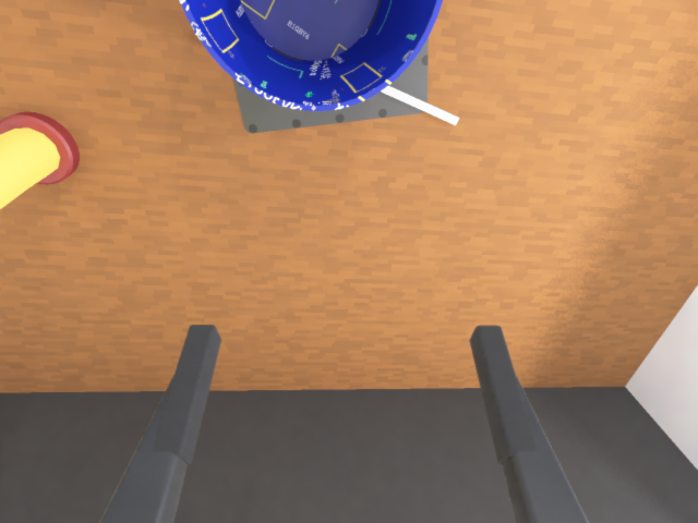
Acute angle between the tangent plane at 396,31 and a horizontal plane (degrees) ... 82°
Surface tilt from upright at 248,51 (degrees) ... 10°
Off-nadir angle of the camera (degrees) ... 33°
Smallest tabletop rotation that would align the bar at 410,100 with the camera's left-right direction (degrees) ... 23°
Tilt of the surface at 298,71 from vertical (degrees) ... 15°
